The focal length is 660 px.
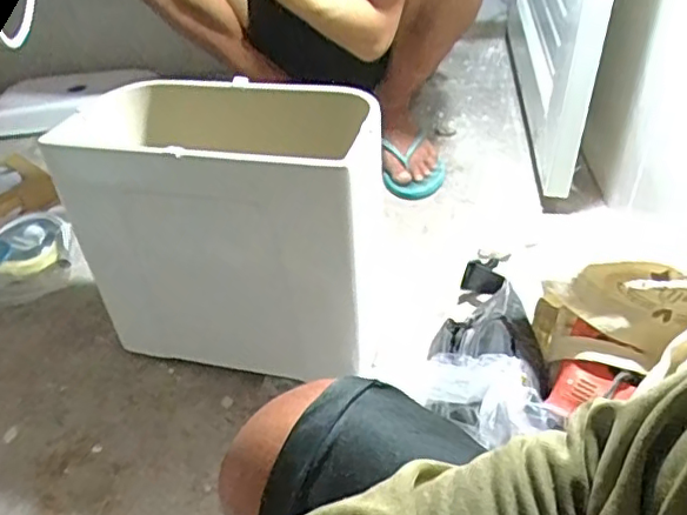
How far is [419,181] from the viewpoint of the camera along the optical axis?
109.5 centimetres

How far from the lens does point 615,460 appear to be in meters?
0.30

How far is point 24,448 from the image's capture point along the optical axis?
0.78m

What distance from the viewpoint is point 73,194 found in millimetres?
728

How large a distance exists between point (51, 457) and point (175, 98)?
446 mm

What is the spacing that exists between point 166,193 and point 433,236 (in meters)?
0.49

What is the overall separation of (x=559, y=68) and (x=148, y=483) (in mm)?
818

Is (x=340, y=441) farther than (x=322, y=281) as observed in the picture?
No

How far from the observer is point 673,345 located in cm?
65.7

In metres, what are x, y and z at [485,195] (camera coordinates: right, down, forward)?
(0.237, -0.103, 1.105)

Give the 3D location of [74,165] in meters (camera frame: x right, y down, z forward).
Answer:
(-0.286, -0.098, 0.702)

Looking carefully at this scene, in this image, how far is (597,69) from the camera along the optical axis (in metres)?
0.76

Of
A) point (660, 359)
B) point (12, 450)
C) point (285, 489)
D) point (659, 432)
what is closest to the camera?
point (659, 432)

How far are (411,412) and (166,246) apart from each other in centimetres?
39.8

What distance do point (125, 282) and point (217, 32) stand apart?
1.686 ft

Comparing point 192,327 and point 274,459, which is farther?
point 192,327

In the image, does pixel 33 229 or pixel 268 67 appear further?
pixel 268 67

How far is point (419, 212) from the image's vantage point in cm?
106.2

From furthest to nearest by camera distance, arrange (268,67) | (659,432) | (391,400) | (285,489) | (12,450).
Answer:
1. (268,67)
2. (12,450)
3. (391,400)
4. (285,489)
5. (659,432)

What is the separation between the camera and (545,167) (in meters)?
1.00

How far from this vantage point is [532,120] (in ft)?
3.83

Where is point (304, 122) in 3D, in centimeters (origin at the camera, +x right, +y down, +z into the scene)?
(-4.5, -15.4, 75.3)

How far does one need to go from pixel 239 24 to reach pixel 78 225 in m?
0.52
